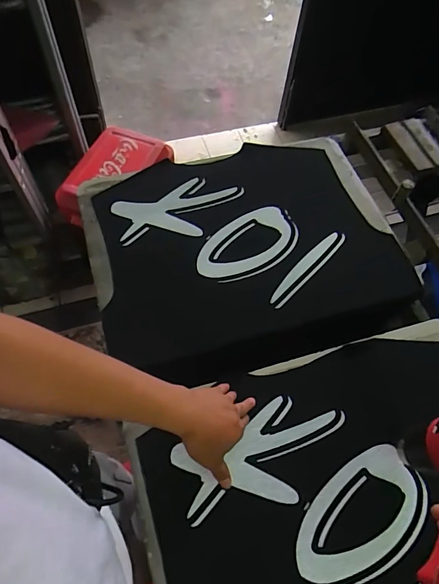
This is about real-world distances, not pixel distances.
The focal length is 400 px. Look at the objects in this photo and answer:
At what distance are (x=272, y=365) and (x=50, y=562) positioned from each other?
0.42 metres

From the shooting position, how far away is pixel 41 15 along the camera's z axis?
1211 mm

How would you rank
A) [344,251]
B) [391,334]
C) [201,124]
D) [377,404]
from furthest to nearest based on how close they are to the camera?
[201,124]
[344,251]
[391,334]
[377,404]

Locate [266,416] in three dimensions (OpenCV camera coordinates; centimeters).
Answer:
(6.8, 18.3, 59.1)

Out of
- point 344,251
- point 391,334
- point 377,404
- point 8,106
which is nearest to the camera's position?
point 377,404

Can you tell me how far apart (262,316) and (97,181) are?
423 millimetres

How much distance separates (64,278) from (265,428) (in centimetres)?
116.3

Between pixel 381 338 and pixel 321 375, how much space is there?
0.13m

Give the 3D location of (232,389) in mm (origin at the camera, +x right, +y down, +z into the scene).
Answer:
(19, 146, 607)

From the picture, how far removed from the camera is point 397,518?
53.4 cm

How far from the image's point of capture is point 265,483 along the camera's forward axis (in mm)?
550

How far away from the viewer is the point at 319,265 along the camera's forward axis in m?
0.72

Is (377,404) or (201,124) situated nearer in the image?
(377,404)

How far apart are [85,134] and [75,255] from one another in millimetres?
528

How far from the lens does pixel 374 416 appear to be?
23.43 inches

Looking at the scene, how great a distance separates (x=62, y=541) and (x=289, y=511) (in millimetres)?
340

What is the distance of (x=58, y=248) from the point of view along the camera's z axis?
1.64 m

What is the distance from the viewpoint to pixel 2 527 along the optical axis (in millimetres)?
242

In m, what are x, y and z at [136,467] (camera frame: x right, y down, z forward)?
(-0.114, 0.241, 0.554)

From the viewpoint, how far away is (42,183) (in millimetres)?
1672

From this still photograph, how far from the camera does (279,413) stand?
1.951 ft

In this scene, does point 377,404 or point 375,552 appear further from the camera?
point 377,404

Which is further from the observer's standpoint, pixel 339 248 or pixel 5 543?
pixel 339 248
